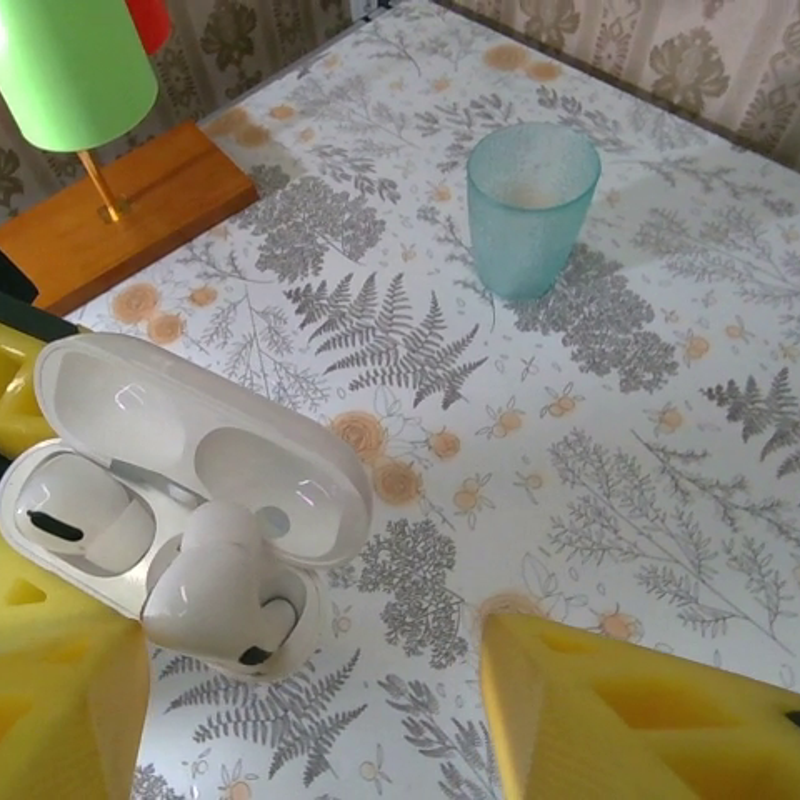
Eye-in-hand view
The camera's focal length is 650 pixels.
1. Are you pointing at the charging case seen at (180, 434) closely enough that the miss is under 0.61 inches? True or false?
False.
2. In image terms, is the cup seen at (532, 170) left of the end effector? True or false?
False.
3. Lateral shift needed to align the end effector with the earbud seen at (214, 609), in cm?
My estimate is 1.4 centimeters to the left.
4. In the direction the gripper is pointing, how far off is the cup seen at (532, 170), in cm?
37.1 centimeters along the approach axis.
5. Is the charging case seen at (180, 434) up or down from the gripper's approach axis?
Shift up.
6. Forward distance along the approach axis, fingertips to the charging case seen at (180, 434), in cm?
Still 2.2 centimeters.
